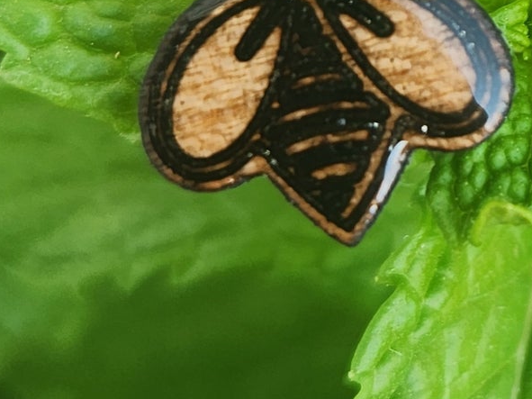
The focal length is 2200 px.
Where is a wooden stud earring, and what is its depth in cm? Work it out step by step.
Position in the image: (321, 65)
Edge pixels: (141, 99), (499, 33)
Span in pixels = √((499 - 141)² + (99 - 33)²) = 364 px
Actual span ≈ 1.2 cm
Depth = focal length × actual span / span in pixels = 2200 × 1.2 / 364 = 7.3 cm
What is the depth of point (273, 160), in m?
0.07
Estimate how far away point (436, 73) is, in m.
0.07
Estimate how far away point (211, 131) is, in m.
0.07
